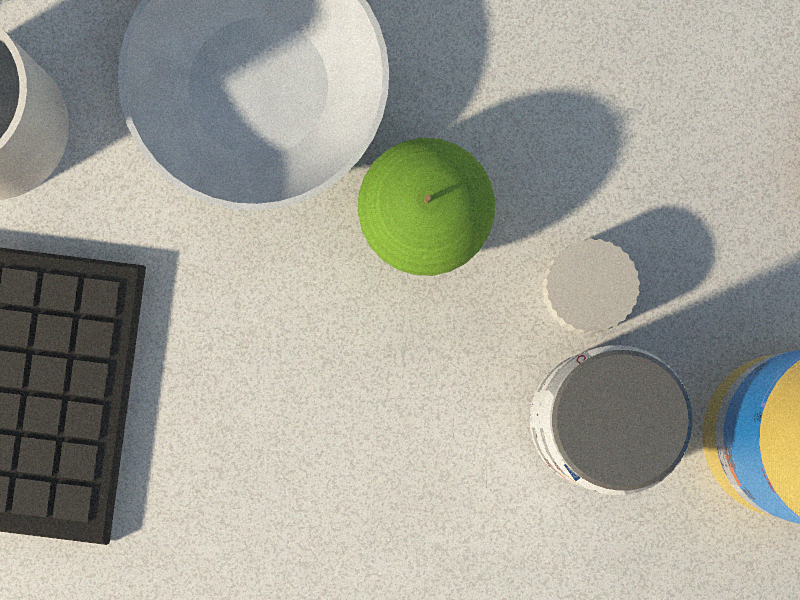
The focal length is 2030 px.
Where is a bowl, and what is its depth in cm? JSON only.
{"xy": [253, 94], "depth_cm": 95.3}
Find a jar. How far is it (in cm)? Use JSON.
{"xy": [612, 420], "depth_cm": 83.8}
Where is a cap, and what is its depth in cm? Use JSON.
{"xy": [590, 286], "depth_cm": 92.5}
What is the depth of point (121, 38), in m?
0.958
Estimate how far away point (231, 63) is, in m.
0.954
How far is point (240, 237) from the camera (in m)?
0.953
